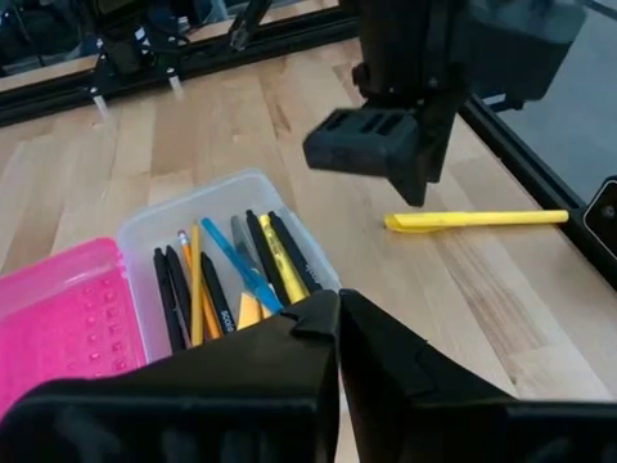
is the spot at pixel [52, 434] behind the spot at pixel [441, 54] depth-wise
Answer yes or no. Answer: No.
how far the spot at pixel [72, 143] from the spot at pixel [86, 323] Answer: Approx. 29.0 cm.
Which one is closer to the lens, the spot at pixel [86, 323] or the spot at pixel [85, 160], in this image? Answer: The spot at pixel [86, 323].
What depth does the camera see the spot at pixel [400, 26] at? Answer: Approx. 22.3 cm.
What's the distance between the spot at pixel [52, 434] and the spot at pixel [400, 26]? Answer: Approx. 23.8 cm.
What's the depth of the spot at pixel [7, 111] in this frame? Answer: Approx. 55.5 cm.
Quick one: depth of the spot at pixel [72, 143]? Answer: Approx. 50.2 cm.
